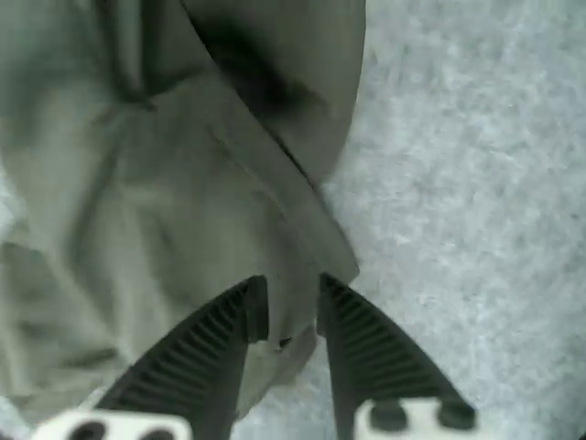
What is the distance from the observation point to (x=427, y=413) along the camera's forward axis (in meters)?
0.075

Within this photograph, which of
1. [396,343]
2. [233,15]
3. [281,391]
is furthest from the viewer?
[281,391]

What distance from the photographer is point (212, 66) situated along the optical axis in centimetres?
15.4

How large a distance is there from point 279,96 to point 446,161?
69 millimetres

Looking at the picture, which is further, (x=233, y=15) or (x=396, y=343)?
(x=233, y=15)

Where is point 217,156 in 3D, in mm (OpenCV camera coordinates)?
(-26, -23, 160)

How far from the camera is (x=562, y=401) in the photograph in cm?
20.3

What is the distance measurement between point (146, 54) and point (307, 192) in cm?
7.6

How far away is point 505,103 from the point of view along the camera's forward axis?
15.4 cm

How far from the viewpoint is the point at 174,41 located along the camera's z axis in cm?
15.0

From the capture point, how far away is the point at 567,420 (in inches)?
8.15

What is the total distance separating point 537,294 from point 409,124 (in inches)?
3.77

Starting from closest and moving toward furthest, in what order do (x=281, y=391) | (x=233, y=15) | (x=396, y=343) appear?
(x=396, y=343)
(x=233, y=15)
(x=281, y=391)

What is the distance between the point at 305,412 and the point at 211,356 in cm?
13.4

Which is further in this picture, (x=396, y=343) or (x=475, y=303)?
(x=475, y=303)

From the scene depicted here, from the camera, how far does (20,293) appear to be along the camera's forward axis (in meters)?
0.190

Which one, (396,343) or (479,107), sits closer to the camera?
(396,343)

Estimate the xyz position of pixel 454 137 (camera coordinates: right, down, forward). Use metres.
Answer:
(0.065, -0.030, 0.159)

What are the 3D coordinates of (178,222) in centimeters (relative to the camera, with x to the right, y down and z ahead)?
(-4.2, 0.2, 16.6)

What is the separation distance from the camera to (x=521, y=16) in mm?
144

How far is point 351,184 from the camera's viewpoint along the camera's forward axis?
0.166 metres

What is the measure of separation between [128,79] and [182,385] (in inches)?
4.48

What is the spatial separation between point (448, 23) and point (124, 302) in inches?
6.52
